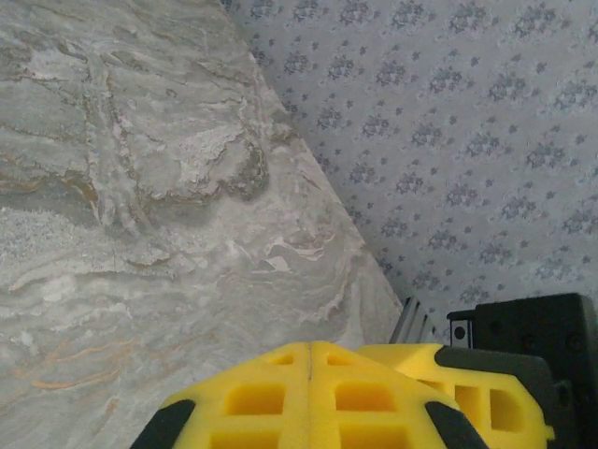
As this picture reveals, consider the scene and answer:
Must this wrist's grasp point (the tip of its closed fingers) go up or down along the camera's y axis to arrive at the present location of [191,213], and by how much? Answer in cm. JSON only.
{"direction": "up", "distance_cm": 4.6}

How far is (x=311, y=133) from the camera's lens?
0.648 metres

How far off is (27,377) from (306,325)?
0.282 m

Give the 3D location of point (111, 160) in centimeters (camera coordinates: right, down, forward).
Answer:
(-16.8, -5.8, 32.9)

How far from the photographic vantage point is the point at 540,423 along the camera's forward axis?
0.305 feet

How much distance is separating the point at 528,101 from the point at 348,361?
545 mm

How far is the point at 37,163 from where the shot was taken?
27.9 cm

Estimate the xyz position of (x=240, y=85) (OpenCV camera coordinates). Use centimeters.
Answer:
(-8.5, -20.8, 54.9)

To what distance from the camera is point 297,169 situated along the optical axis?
1.881ft

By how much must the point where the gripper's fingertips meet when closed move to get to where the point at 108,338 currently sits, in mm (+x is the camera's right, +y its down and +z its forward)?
(-140, 49, 174)

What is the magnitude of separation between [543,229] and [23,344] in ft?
1.999

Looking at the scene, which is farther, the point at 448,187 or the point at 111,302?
the point at 448,187

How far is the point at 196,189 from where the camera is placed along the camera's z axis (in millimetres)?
394

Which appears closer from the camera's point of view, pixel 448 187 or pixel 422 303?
pixel 448 187

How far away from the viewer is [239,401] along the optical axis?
0.072 m

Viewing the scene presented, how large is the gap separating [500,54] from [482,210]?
0.219 m

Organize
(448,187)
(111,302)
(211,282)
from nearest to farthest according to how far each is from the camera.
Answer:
1. (111,302)
2. (211,282)
3. (448,187)

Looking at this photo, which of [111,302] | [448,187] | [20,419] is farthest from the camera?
[448,187]

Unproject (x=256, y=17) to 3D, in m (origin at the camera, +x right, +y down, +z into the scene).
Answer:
(-0.071, -0.363, 0.638)

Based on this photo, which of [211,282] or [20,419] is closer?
[20,419]

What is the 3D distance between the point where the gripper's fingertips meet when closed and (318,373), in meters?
0.021

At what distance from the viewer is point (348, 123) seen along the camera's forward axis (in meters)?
0.614

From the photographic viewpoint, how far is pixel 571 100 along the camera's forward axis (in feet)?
1.530

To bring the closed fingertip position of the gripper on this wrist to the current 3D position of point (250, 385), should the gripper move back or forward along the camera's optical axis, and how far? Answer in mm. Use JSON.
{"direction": "back", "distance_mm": 22}

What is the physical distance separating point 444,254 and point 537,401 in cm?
53.9

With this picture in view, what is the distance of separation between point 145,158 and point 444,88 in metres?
0.425

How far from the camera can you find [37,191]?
270 millimetres
